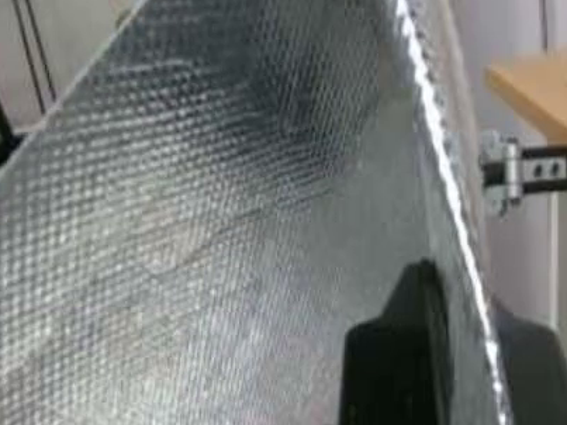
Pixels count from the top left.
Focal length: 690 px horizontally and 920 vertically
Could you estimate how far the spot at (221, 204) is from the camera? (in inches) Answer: 7.0 inches
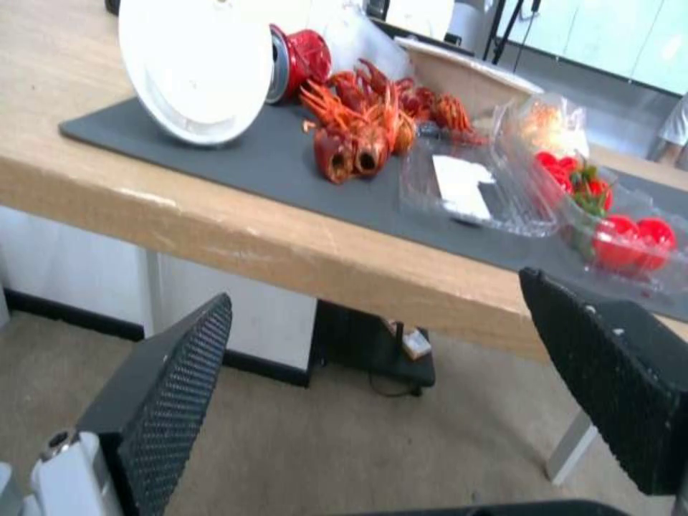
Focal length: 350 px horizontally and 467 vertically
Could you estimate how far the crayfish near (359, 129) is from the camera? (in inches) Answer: 9.8 inches
